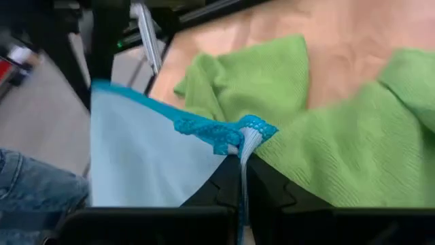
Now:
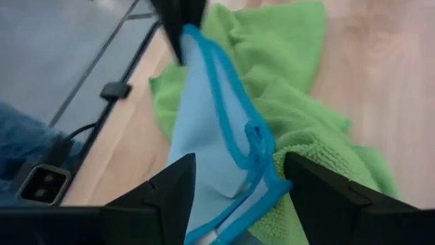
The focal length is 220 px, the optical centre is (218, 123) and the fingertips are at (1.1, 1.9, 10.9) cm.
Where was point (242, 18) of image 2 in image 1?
[227, 62]
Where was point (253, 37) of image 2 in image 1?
[237, 82]
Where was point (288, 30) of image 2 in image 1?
[271, 69]
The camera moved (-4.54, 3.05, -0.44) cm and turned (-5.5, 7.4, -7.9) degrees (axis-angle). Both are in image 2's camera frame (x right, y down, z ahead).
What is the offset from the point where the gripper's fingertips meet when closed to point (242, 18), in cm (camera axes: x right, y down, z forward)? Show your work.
In image 1: (227, 62)
Lens distortion: small
Without the rotation = (227, 62) rotated by (5.5, -7.4, 7.9) degrees = (209, 38)
Shift in x = 209 - 242 = -33 px
Pixels from centre = 209 - 218 = -9 px
Depth = (focal length * move right - pixels from centre * move ahead) / shift = (220 * (-4.54) - (-9) * (-0.44)) / (-33) = (-998.8 - 3.96) / (-33) = -1002.76 / (-33) = 30.4 cm
Right of the camera = (x - centre x) * depth / focal length = (242 - 218) * 30.4 / 220 = 3.3 cm
Down from the camera = (y - centre y) * depth / focal length = (18 - 123) * 30.4 / 220 = -14.5 cm
From the fingertips = (right, down, depth) - fingertips = (3.3, -14.5, 30.4) - (1.1, 1.9, 10.9) = (2.2, -16.4, 19.5) cm
If I closed now, would that point be between the fingertips? no
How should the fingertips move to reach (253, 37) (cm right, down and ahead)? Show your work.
In image 1: (237, 82)
Lens distortion: small
Without the rotation = (237, 82) rotated by (5.5, -7.4, 7.9) degrees = (216, 61)
Shift in x = 216 - 253 = -37 px
Pixels from centre = 216 - 218 = -2 px
Depth = (focal length * move right - pixels from centre * move ahead) / shift = (220 * (-4.54) - (-2) * (-0.44)) / (-37) = (-998.8 - 0.88) / (-37) = -999.68 / (-37) = 27.0 cm
Right of the camera = (x - centre x) * depth / focal length = (253 - 218) * 27.0 / 220 = 4.3 cm
Down from the camera = (y - centre y) * depth / focal length = (37 - 123) * 27.0 / 220 = -10.6 cm
From the fingertips = (right, down, depth) - fingertips = (4.3, -10.6, 27.0) - (1.1, 1.9, 10.9) = (3.2, -12.5, 16.1) cm
If I closed now, would that point be between the fingertips? no
